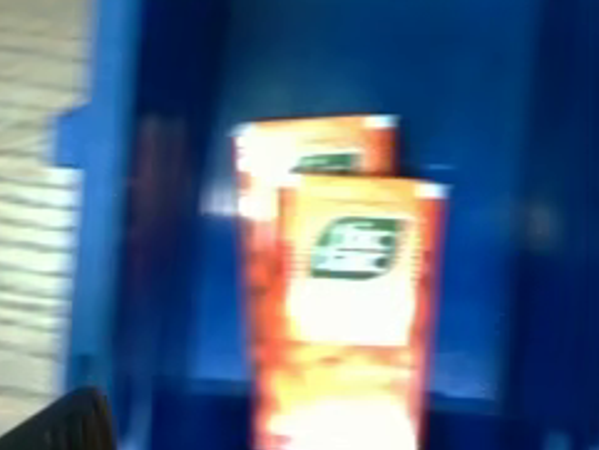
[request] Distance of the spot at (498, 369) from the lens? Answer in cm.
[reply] 20.9
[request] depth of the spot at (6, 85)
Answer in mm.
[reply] 211
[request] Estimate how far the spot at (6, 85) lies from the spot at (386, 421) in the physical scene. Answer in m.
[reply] 0.127
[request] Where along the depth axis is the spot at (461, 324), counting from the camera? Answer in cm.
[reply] 20.9
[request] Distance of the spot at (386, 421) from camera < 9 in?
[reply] yes
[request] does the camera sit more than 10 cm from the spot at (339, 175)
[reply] yes
